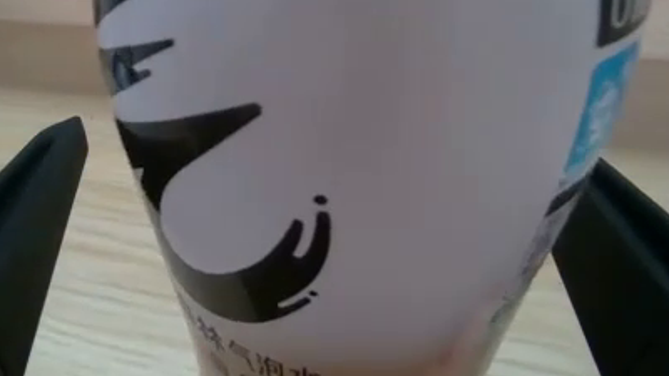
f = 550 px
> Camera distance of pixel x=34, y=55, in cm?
Around 41.2 cm
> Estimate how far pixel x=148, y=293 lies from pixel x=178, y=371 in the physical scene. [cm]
Around 4.1 cm
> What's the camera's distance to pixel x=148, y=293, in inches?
Around 8.7 in
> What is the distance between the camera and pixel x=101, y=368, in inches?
Around 7.6 in
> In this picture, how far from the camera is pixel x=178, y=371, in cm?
Around 19.4 cm
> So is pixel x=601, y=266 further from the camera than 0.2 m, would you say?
No
